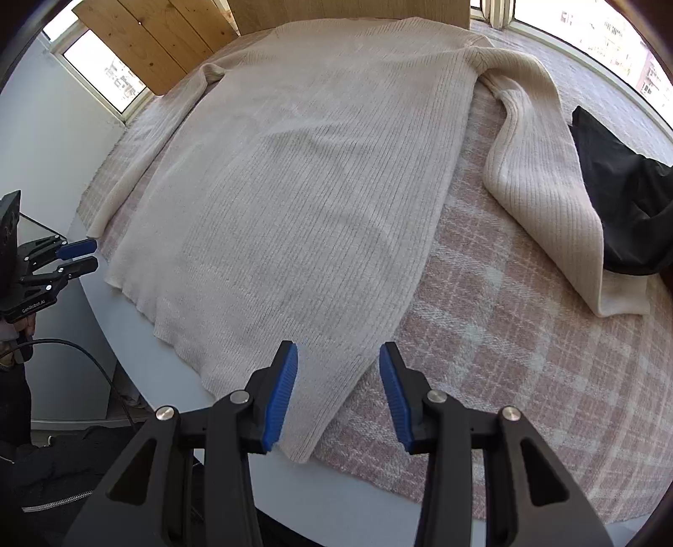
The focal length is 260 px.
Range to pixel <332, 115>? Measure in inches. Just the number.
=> 6.2
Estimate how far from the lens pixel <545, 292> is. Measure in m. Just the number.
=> 0.096
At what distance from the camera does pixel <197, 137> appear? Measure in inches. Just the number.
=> 7.5
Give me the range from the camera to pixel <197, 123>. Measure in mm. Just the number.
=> 200
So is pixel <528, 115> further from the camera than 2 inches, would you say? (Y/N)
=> Y.
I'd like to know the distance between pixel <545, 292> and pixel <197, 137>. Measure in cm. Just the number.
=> 28.6
